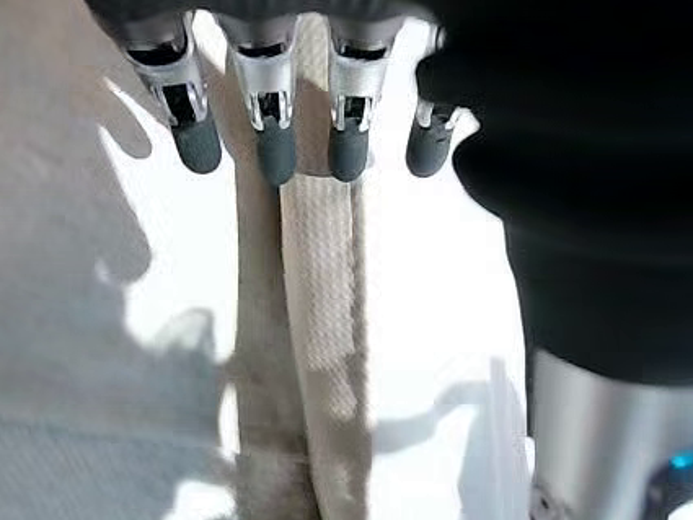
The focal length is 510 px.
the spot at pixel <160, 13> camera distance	81 millimeters
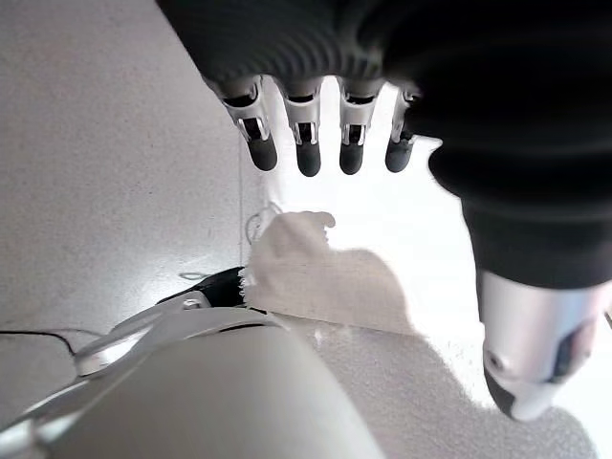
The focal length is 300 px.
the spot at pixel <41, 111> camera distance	621 millimeters
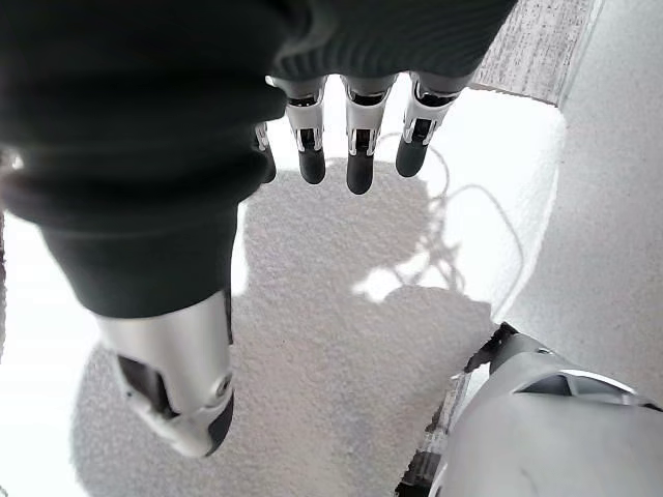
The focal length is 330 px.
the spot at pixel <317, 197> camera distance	279 millimeters
